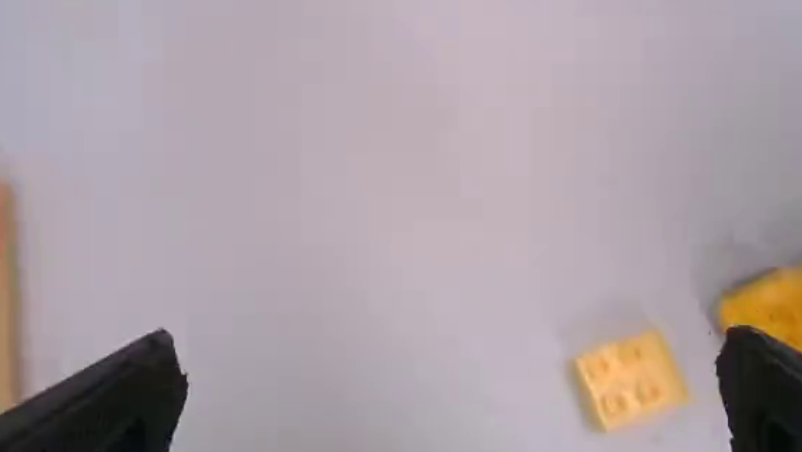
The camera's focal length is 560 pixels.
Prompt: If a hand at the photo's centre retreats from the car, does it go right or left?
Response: left

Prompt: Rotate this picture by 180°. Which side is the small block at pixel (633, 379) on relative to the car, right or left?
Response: right

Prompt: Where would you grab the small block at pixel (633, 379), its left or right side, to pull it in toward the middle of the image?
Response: left

